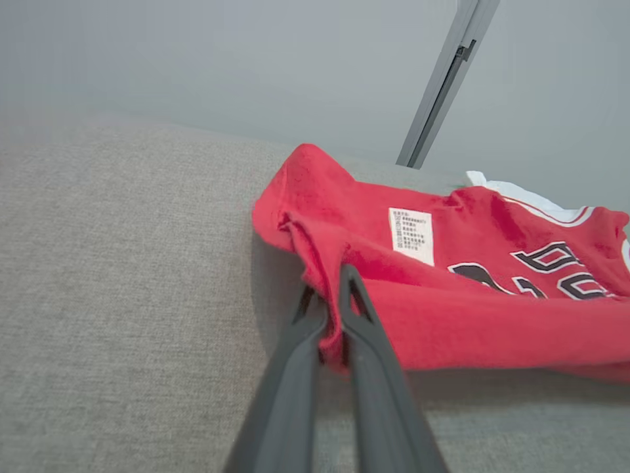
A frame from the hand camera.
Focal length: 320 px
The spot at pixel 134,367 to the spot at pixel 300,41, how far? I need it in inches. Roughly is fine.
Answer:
20 inches
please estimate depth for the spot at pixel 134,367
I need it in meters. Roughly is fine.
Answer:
0.14 meters
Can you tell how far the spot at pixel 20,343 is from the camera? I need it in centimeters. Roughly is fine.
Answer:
14 centimeters
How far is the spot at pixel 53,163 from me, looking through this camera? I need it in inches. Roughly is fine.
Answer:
9 inches
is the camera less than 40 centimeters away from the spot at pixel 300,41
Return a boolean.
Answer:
false
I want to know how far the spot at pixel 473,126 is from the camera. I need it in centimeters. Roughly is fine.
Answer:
62 centimeters
